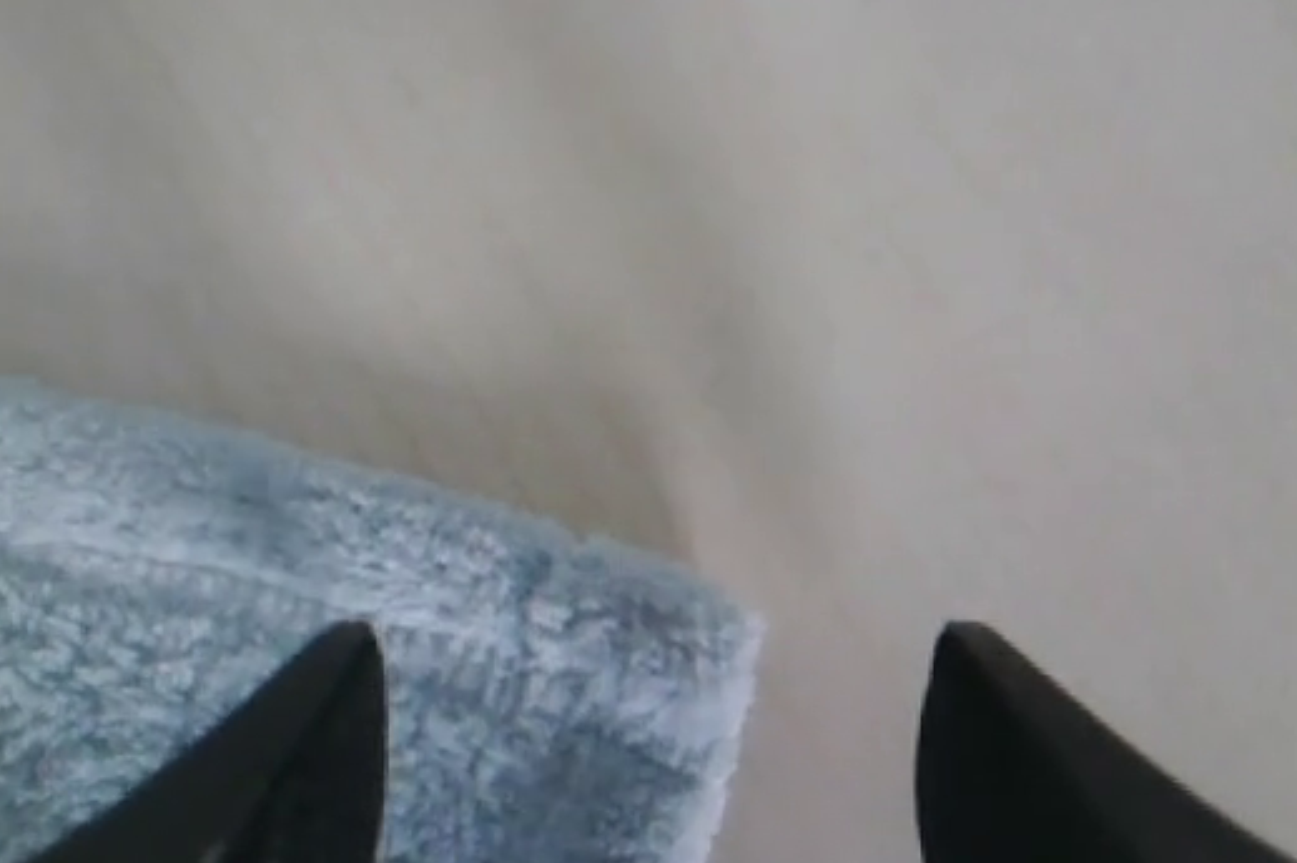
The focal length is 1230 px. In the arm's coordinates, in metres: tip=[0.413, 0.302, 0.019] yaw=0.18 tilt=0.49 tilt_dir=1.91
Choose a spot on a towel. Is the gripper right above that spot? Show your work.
Towel: pixel (94, 573)
Spot straight below the gripper: (666, 697)
Error right in the picture ≈ -0.056 m
Error up in the picture ≈ 0.012 m
Picture right, in the arm's axes = (cos(yaw), sin(yaw)) = (cos(0.18), sin(0.18)) = (0.984, 0.179)
Picture up, in the arm's axes = (-sin(yaw), cos(yaw)) = (-0.179, 0.984)
Move = error right × picture right + error up × picture up = -0.056 × (0.984, 0.179) + 0.012 × (-0.179, 0.984) = (-0.057, 0.002) m
Target = tip + move = (0.413, 0.302) + (-0.057, 0.002) = (0.356, 0.304) m
Length of the move = √((-0.057)² + 0.002²) = 0.057 m
Lined up (within 0.02 m)? 0.057 ≥ 0.02, so no
